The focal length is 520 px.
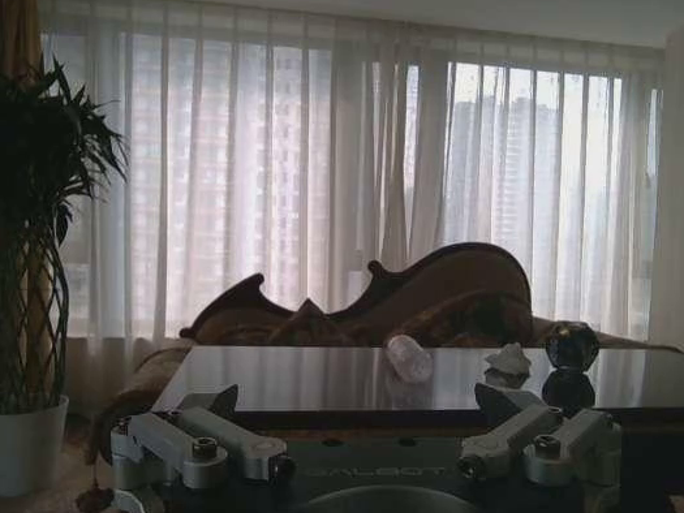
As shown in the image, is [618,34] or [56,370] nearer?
[56,370]

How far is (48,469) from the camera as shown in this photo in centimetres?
200.9

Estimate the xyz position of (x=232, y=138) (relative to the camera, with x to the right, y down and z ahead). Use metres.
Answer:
(-0.607, -0.653, 2.839)

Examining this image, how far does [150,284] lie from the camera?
9.148 feet

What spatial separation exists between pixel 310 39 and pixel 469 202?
4.320 ft

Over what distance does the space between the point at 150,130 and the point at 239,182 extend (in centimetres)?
54.6

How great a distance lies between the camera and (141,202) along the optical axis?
2.768 meters

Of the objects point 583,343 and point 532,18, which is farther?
point 532,18

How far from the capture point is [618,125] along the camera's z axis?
3.247 metres

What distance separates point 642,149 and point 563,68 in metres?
0.735

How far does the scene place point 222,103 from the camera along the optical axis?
9.270 ft

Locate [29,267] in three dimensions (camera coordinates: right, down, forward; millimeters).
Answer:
(-1299, 46, 2078)

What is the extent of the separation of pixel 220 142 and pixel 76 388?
1582mm

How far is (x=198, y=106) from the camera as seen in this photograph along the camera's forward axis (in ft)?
9.177

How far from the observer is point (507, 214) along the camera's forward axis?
10.321 feet

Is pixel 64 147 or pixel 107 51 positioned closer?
pixel 64 147

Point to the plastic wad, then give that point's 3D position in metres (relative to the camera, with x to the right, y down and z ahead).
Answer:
(408,357), at (0.116, 0.177, 0.891)

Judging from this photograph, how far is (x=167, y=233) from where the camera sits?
2790 mm
